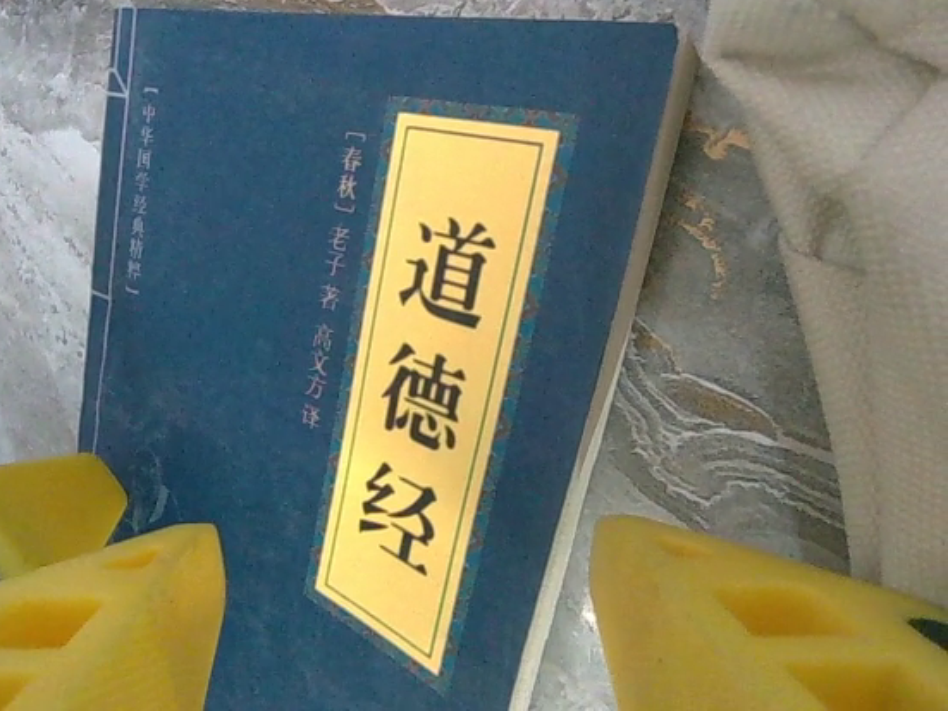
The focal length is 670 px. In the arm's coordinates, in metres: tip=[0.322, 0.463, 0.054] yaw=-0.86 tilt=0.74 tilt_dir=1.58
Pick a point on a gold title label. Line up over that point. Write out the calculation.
Gold title label: pixel (441, 384)
Spot straight below the gripper: (474, 515)
Gap right in the image ≈ -0.005 m
Gap up in the image ≈ 0.022 m
Image right, in the arm's axes = (cos(yaw), sin(yaw)) = (cos(-0.86), sin(-0.86)) = (0.652, -0.758)
Image up, in the arm's axes = (-sin(yaw), cos(yaw)) = (0.758, 0.652)
Move = gap right × image right + gap up × image up = -0.005 × (0.652, -0.758) + 0.022 × (0.758, 0.652) = (0.013, 0.018) m
Target = tip + move = (0.322, 0.463) + (0.013, 0.018) = (0.335, 0.481) m
Length of the move = √(0.013² + 0.018²) = 0.022 m
Lined up before moving (within 0.02 m)? 0.022 ≥ 0.02, so no
